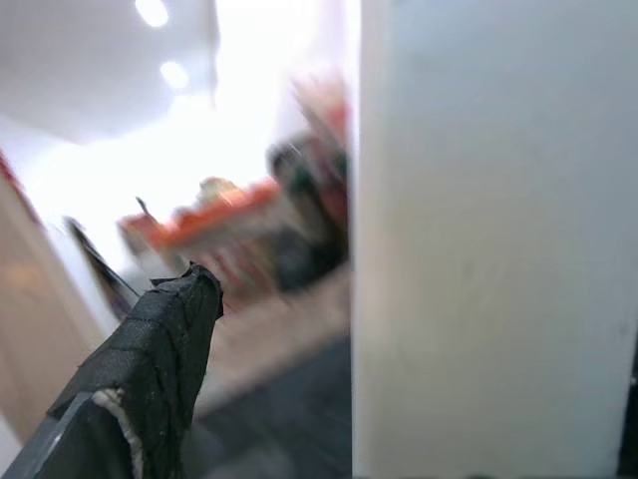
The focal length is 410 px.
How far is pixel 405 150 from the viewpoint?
6.2 centimetres

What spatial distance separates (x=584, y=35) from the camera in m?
0.061

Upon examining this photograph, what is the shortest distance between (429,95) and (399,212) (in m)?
0.018

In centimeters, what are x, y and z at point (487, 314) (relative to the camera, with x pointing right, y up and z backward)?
(2.6, -1.2, -6.5)

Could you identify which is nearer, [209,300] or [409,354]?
[409,354]

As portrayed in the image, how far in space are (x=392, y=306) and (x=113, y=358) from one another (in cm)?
4.5

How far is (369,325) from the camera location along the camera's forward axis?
70 mm

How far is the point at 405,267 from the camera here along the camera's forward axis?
66 mm

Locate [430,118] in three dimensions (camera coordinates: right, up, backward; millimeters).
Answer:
(16, 18, -61)

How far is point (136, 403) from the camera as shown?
6.2cm

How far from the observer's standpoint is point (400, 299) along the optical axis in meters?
0.067

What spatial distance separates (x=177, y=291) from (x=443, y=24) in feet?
0.219

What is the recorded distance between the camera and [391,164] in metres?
0.062

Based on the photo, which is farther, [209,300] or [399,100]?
[209,300]

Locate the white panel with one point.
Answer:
(488, 240)

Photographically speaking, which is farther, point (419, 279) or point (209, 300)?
point (209, 300)

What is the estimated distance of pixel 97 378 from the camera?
0.060m
